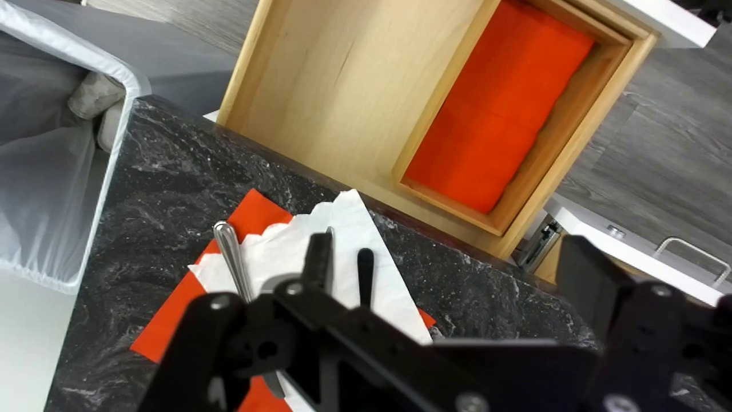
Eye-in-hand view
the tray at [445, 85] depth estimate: 48 cm
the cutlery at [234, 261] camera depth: 44 cm
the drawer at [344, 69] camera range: 52 cm
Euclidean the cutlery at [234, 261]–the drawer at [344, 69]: 26 cm
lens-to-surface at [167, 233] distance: 43 cm
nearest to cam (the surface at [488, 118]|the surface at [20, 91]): The surface at [488, 118]
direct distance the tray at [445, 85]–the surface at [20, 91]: 80 cm
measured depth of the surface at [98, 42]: 59 cm
